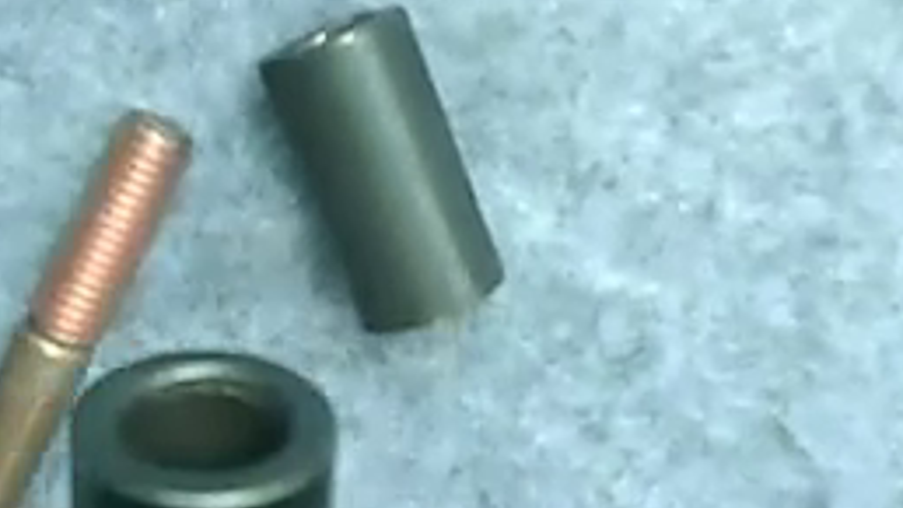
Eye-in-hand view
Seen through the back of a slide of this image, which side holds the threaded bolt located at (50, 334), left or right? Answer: right
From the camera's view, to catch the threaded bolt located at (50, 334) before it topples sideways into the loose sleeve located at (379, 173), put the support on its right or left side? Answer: right
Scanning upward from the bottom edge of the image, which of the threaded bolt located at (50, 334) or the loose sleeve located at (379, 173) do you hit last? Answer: the loose sleeve
